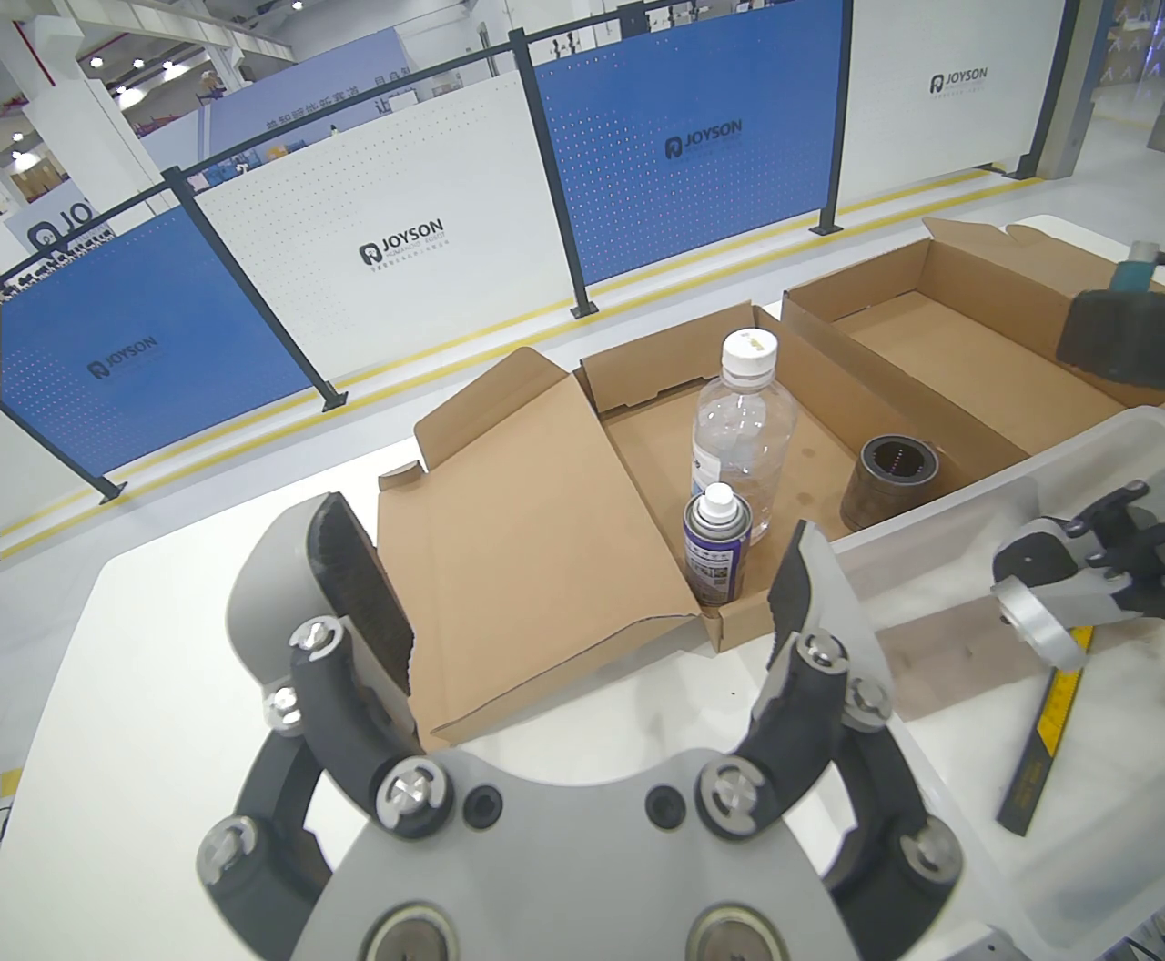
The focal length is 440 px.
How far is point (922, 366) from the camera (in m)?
0.453
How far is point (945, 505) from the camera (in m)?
0.252
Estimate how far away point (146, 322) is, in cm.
191.0
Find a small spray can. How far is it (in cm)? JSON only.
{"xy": [717, 519], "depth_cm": 27.4}
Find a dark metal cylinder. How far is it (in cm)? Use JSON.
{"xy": [896, 469], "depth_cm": 32.8}
